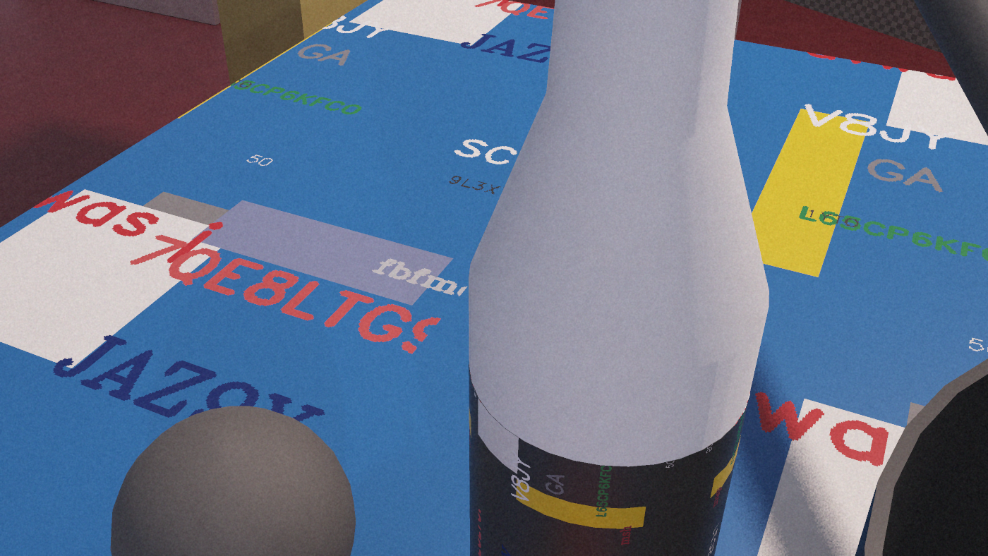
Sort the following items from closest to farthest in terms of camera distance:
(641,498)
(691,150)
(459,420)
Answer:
(691,150)
(641,498)
(459,420)

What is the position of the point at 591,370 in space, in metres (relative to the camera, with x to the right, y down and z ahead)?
(0.017, 0.016, 0.173)

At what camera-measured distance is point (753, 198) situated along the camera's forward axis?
0.489 metres

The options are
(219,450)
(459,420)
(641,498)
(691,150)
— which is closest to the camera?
(691,150)

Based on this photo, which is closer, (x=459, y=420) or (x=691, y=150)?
(x=691, y=150)

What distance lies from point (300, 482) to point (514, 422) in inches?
3.53

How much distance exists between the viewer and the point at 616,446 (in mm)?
183

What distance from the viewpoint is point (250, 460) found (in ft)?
0.833

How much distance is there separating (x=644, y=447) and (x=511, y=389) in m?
0.027

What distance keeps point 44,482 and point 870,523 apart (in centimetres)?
27.2

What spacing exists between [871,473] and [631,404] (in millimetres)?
200

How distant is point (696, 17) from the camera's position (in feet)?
0.495

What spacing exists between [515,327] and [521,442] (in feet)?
0.088

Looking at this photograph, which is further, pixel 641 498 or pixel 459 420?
pixel 459 420

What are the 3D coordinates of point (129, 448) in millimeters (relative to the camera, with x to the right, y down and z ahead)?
(-129, 60, 346)

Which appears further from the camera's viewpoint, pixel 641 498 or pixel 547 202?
pixel 641 498

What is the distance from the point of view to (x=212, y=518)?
0.245 meters

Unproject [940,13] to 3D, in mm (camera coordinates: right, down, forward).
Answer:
(150, -89, 328)

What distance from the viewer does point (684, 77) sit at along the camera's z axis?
0.511 feet

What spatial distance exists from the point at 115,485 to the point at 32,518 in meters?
0.027

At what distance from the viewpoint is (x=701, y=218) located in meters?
0.167

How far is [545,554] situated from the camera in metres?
0.206

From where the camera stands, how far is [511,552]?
0.213 metres
